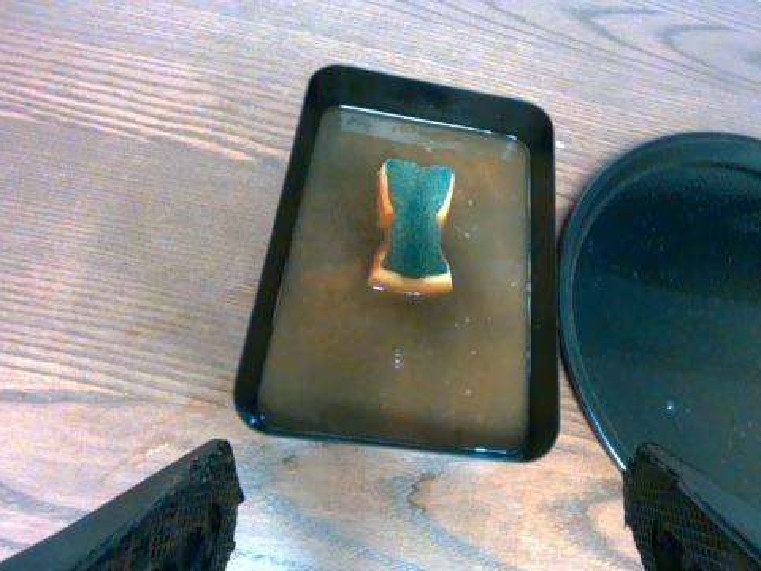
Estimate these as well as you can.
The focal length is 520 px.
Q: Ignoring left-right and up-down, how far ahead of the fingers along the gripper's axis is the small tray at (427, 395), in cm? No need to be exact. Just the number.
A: 19
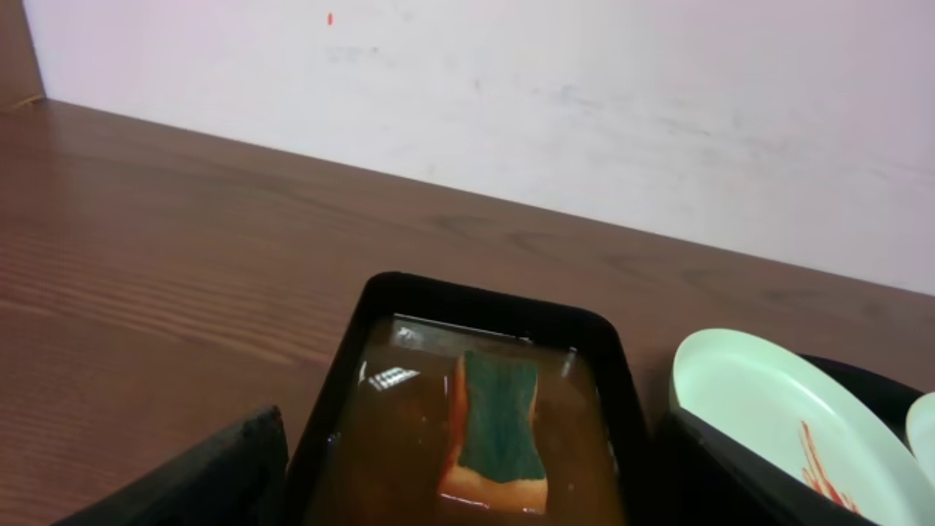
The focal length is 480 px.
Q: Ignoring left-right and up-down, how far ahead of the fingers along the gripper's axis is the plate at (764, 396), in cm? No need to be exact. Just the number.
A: 20
